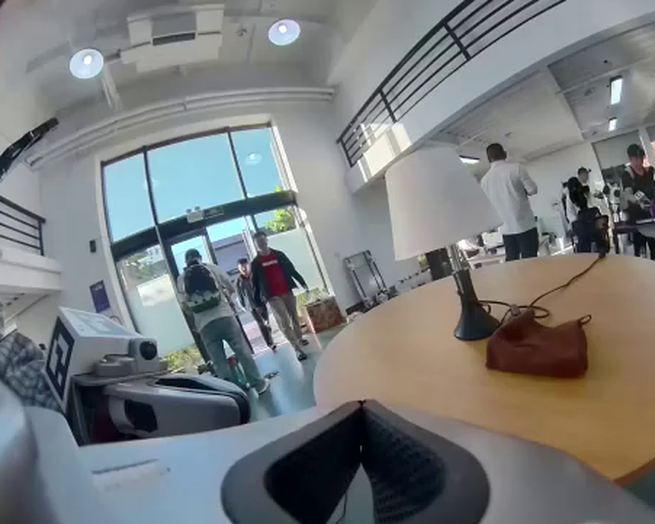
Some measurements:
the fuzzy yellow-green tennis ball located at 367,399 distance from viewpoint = No fuzzy yellow-green tennis ball in view.
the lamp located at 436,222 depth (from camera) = 0.31 meters.
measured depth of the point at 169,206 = 3.52 meters.
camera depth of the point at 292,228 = 4.24 meters.
